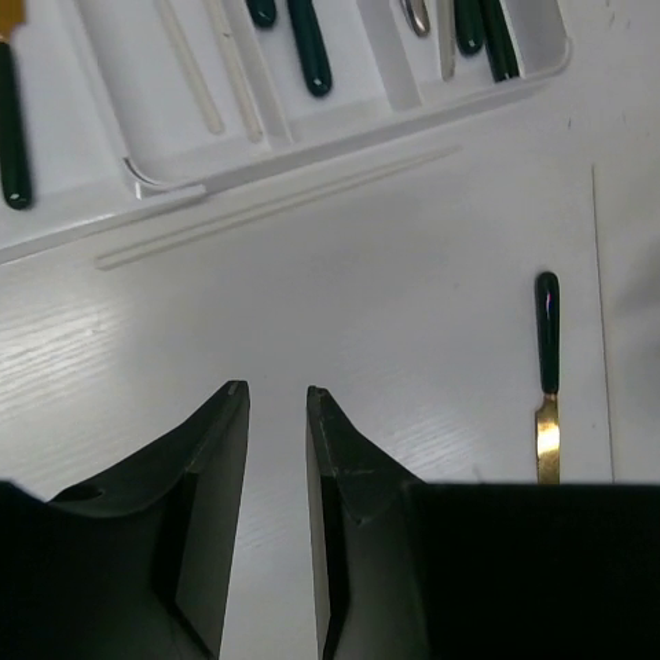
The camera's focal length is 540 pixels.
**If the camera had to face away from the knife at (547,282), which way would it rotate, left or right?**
left

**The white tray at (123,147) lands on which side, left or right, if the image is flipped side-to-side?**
right

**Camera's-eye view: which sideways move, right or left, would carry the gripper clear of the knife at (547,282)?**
left

